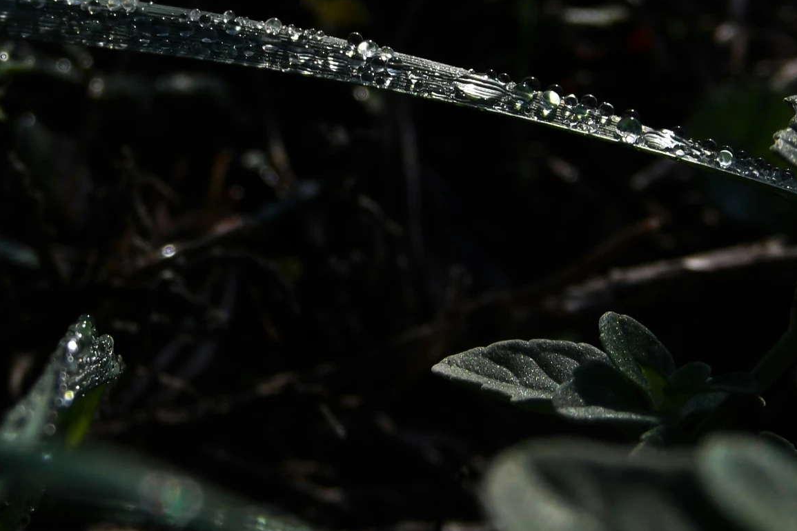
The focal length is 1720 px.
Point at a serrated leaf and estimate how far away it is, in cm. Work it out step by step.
Position in the image: (519, 368)
Opposite edges: (434, 373), (607, 362)
Size in the image = sqrt((607 - 434)^2 + (373 - 362)^2) = 173 px
Actual size: about 1.6 cm
Distance from the camera = focal length * actual size / size in the image = 1720 * 1.6 / 173 = 15.9 cm
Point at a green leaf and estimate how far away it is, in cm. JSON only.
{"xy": [791, 510], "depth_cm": 10.9}
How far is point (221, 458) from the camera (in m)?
0.225
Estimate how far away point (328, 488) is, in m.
0.227
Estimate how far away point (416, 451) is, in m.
0.231
